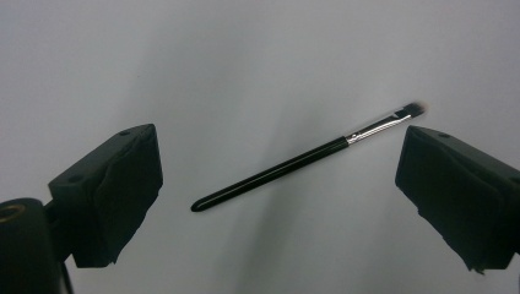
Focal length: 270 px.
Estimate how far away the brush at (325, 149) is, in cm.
16.9
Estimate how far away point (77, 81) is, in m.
0.18
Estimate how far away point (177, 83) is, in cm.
17.4
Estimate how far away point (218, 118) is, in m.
0.17
